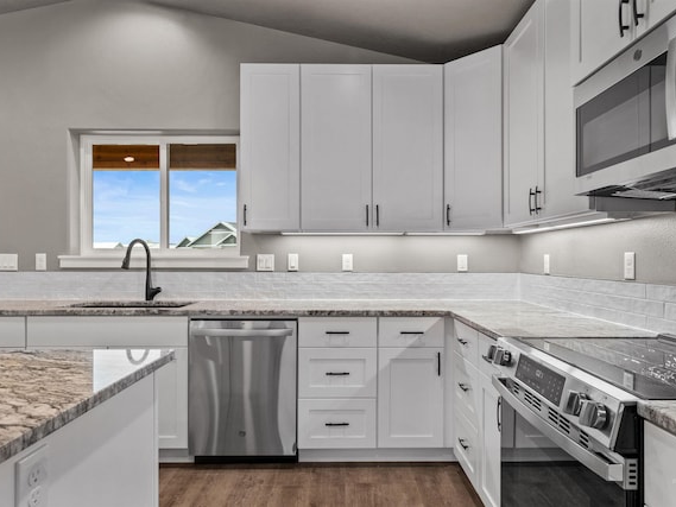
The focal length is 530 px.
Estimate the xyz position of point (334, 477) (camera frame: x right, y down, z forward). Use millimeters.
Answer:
(-19, 1197, 2837)

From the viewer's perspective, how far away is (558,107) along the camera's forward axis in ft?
7.46

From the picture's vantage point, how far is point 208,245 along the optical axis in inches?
147

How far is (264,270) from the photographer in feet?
11.8

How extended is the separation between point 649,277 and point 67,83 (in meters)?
3.63

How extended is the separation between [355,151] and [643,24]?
1.98 meters

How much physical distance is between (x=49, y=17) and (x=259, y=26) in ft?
4.61

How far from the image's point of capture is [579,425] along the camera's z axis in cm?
123

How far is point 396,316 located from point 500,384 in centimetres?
114

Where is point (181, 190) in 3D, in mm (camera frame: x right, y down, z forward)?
(-1094, -440, 3739)

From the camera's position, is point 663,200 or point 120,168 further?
point 120,168

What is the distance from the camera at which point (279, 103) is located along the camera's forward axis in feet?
10.8

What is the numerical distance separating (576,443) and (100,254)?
3.33m

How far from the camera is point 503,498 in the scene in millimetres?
1914

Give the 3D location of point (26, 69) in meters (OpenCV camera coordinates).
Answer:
(-2.08, -1.23, 3.61)

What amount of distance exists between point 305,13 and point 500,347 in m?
2.42

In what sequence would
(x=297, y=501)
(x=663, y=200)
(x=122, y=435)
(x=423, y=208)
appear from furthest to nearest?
(x=423, y=208), (x=297, y=501), (x=663, y=200), (x=122, y=435)

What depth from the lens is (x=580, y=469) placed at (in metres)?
1.25

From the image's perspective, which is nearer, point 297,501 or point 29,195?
point 297,501

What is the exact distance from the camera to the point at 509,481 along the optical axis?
5.99ft

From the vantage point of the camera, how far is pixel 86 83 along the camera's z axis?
142 inches

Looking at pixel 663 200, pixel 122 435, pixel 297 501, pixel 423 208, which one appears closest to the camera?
pixel 122 435
